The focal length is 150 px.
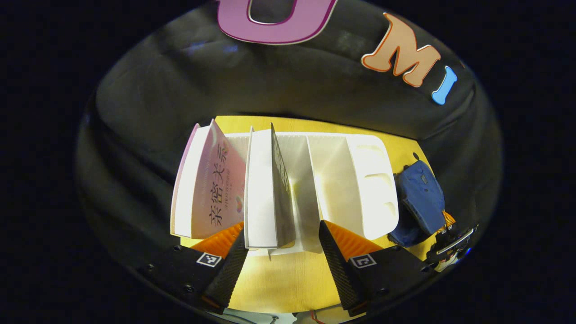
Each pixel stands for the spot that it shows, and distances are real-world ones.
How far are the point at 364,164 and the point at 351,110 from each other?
314 millimetres

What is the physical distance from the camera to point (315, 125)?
489 mm

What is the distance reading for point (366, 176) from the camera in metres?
0.233

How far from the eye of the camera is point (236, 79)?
0.313 m

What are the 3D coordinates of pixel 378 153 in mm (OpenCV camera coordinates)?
(191, -28, 264)

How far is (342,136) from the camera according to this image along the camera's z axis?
0.839ft

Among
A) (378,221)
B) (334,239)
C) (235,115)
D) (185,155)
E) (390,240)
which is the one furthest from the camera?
(235,115)

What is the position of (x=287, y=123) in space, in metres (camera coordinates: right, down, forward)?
(-0.004, -0.159, 0.467)

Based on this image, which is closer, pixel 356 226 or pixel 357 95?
pixel 356 226

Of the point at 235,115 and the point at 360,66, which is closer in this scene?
the point at 360,66

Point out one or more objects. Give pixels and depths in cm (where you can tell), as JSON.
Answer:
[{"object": "white book", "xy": [265, 193], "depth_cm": 12.8}, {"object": "yellow wooden bench", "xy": [279, 279]}, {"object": "pink book", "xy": [216, 184]}, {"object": "white bookshelf", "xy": [355, 180], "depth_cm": 23.5}]

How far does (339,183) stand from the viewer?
0.295 meters

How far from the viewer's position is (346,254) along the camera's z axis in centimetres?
7.5

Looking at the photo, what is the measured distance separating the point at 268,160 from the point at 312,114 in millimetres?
395

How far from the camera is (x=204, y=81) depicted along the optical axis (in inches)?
11.36

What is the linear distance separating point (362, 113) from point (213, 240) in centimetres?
57.3

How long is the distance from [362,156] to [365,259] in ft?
0.758

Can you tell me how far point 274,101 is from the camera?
41.2cm
